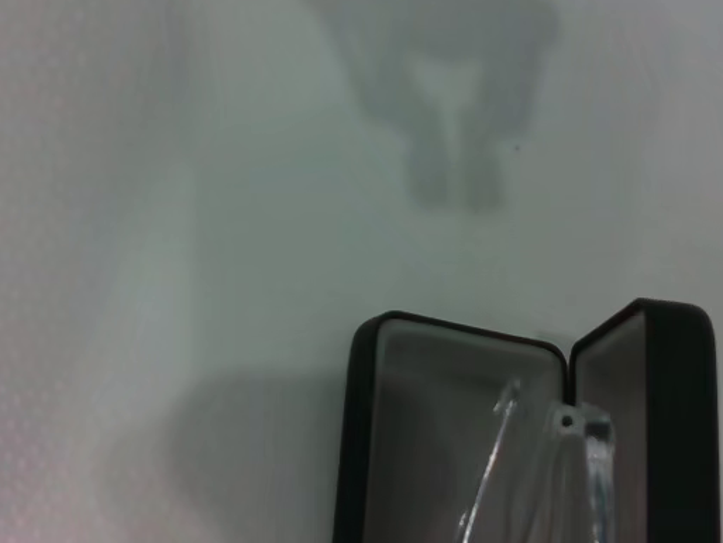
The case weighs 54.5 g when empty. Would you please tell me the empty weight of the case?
54.5 g
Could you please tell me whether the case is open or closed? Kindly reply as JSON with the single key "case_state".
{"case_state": "open"}
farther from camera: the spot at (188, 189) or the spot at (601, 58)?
The spot at (601, 58).
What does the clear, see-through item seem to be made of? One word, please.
Plastic
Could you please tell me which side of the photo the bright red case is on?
Lower right, but it's black.
